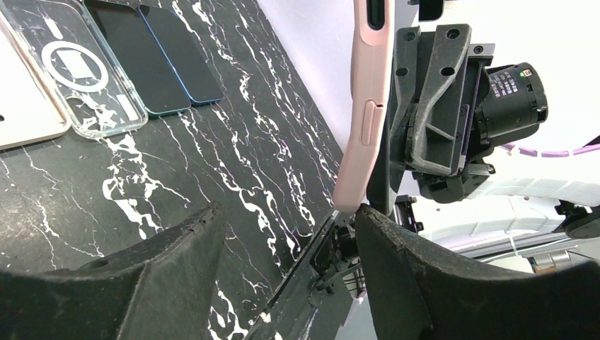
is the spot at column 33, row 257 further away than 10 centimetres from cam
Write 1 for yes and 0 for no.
1
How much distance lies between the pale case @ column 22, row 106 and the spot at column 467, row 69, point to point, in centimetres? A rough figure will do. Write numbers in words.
thirty-five centimetres
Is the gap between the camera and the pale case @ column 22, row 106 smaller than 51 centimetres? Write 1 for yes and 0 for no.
1
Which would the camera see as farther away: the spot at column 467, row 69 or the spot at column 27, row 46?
the spot at column 27, row 46
